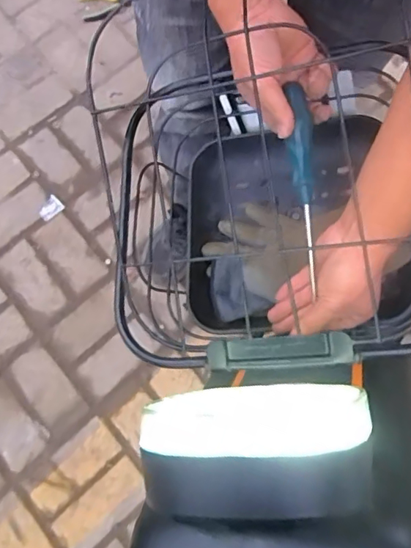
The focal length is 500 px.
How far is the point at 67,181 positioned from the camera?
3.791ft

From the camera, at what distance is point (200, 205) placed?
2.080 feet

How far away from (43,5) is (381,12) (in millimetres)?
1001

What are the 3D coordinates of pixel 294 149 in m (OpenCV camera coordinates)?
(0.087, -0.122, 0.470)

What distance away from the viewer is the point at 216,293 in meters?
0.586

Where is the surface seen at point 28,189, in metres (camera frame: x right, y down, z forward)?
(-0.398, -0.197, 1.150)

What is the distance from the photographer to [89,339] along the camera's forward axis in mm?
1103

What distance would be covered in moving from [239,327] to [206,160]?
22.0 cm

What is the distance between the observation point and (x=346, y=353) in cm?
39.6

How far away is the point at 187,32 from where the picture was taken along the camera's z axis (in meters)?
0.590

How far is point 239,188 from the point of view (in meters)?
0.630

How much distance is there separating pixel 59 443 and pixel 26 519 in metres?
0.140

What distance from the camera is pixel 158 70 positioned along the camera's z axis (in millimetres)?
668

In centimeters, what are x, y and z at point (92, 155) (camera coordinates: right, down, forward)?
(-26.1, -28.0, 116.4)

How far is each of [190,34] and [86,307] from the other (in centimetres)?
68.0

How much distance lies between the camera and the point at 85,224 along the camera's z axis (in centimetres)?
114.1

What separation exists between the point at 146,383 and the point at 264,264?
58.8 centimetres
